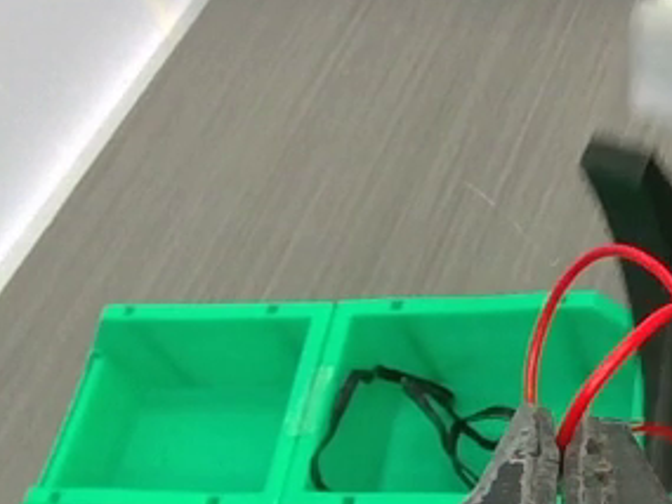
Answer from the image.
Of the spot at (383, 345) and the spot at (479, 158), the more remote from the camera is the spot at (479, 158).
The actual distance between the spot at (413, 290) and the spot at (581, 366) is close to 14 cm.
The spot at (17, 403) lies at roughly 72 cm from the camera.
The estimated depth of the spot at (442, 420) from the camera is 57 cm.
The spot at (413, 290) sits 65 cm from the camera.
